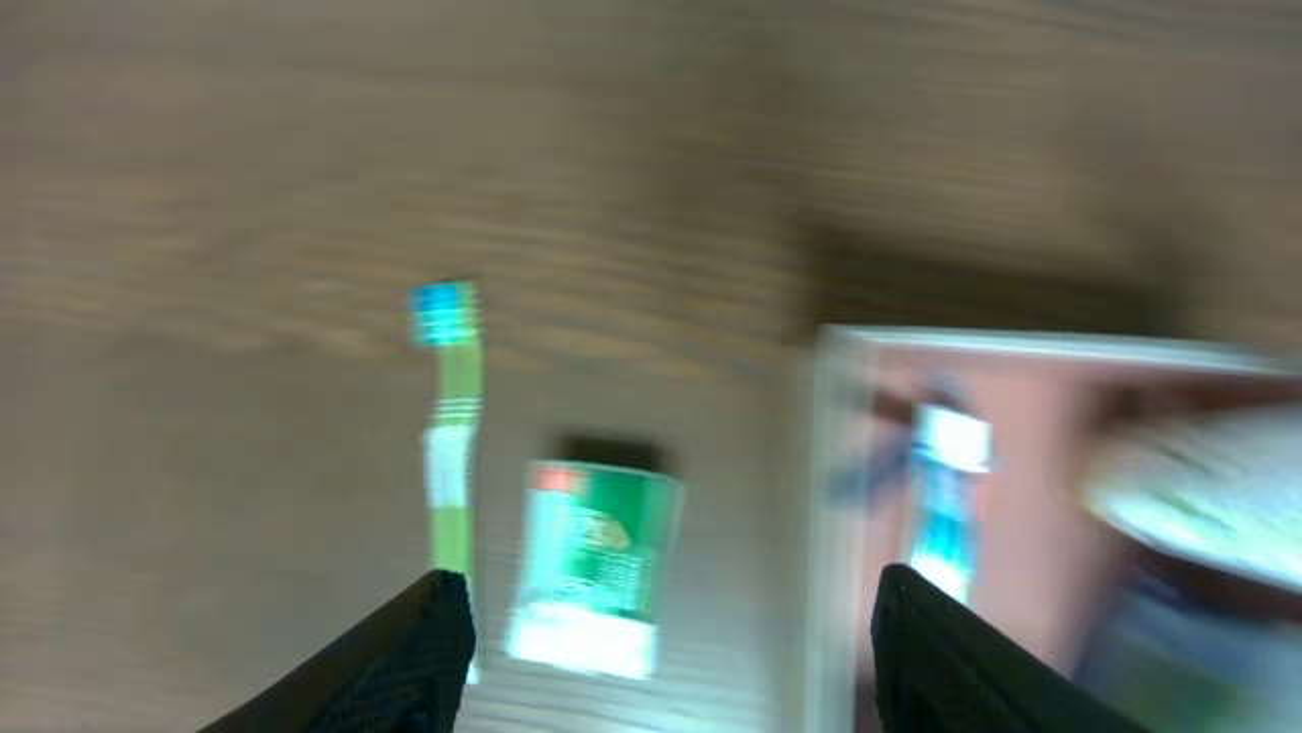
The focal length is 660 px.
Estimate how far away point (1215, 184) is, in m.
0.33
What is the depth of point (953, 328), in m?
0.32
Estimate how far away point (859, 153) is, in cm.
33.1
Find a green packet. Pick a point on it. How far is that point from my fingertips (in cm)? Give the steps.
Where the fingertips would meet: at (650, 601), depth ~ 9.5 cm
Green packet: at (603, 510), depth ~ 28.6 cm
Ahead = object depth - fingertip depth = 28.6 - 9.5 = 19.1 cm
Right of the fingertips ~ -2.2 cm
Down from the fingertips ~ 2.8 cm
Distance = sqrt(ahead**2 + right**2 + down**2) = sqrt(19.1**2 + (-2.2)**2 + 2.8**2) = 19.4 cm
